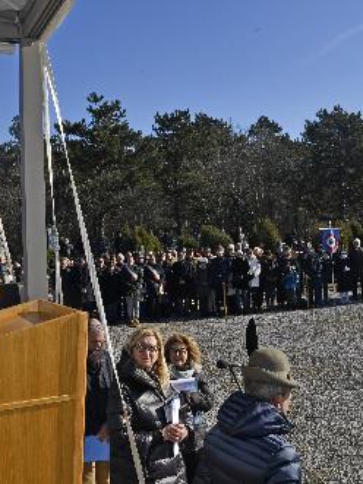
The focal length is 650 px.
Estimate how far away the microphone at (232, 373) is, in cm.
361.5
